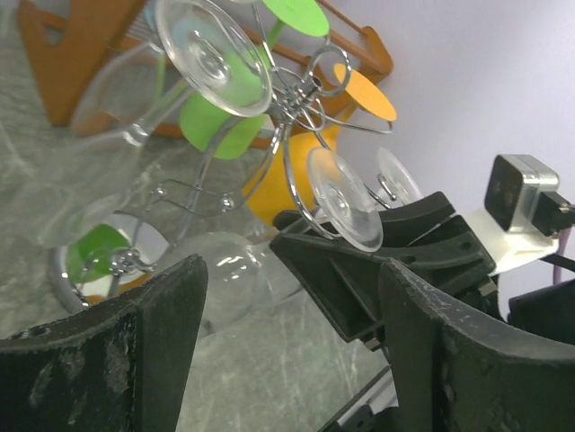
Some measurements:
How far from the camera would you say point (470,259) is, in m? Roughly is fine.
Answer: 0.21
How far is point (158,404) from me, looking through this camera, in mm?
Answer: 103
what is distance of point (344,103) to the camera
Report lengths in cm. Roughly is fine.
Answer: 36
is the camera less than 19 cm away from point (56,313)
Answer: No.
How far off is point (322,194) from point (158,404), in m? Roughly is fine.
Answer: 0.13
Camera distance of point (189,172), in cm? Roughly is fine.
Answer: 64
